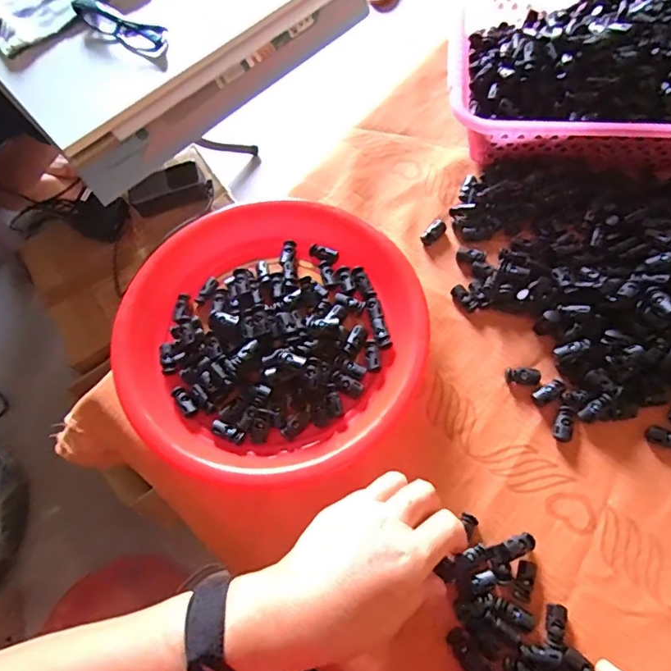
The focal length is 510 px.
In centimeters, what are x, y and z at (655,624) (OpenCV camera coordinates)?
(22.1, 20.0, 35.3)

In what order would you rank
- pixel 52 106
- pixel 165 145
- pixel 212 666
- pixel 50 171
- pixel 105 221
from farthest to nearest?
1. pixel 50 171
2. pixel 105 221
3. pixel 165 145
4. pixel 52 106
5. pixel 212 666

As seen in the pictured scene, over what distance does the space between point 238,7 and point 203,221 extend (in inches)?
15.98

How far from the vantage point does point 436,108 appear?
1.827ft

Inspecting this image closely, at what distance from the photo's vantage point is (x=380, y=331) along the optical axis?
0.432 metres

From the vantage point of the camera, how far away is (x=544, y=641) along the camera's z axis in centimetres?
35.0

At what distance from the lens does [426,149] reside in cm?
53.8

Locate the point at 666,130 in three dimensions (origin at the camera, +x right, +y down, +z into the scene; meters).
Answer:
(0.294, -0.182, 0.456)

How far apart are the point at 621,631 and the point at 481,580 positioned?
9.8cm

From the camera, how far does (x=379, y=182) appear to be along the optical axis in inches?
20.90

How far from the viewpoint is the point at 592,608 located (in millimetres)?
359

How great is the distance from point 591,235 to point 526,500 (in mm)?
246

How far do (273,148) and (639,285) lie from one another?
1.005 meters

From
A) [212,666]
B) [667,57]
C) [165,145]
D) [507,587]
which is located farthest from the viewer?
[165,145]

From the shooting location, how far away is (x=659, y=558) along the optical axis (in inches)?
14.58

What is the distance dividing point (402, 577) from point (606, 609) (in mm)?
169

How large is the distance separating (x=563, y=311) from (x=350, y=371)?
0.610 feet

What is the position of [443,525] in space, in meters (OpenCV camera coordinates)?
(0.069, 0.122, 0.326)

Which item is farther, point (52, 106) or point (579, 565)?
point (52, 106)

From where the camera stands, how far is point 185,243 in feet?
1.540

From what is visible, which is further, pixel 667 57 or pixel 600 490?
pixel 667 57

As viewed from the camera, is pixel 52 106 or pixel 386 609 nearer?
pixel 386 609

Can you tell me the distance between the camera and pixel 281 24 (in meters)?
0.643
